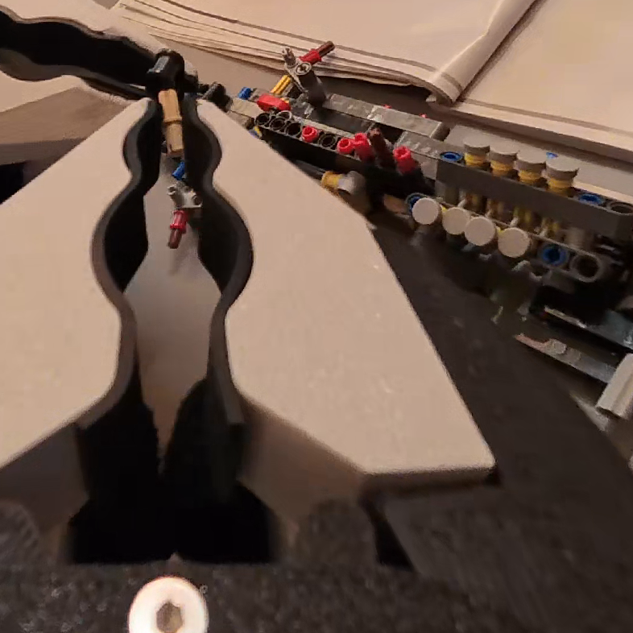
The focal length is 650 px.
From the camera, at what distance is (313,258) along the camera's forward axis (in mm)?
92

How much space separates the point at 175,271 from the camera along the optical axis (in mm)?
263

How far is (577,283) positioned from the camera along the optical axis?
7.64 inches

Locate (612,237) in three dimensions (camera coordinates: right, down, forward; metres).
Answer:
(0.074, -0.024, 0.189)

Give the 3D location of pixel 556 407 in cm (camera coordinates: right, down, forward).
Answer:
(2.4, 0.8, 8.1)

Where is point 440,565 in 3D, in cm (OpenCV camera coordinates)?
(1.0, 2.0, 6.6)

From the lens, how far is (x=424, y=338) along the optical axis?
8.5cm

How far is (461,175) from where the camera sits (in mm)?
207

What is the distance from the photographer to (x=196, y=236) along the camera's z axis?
268 millimetres

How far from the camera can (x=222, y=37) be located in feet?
1.071

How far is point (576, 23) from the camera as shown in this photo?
256mm

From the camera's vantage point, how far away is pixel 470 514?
7.0 cm
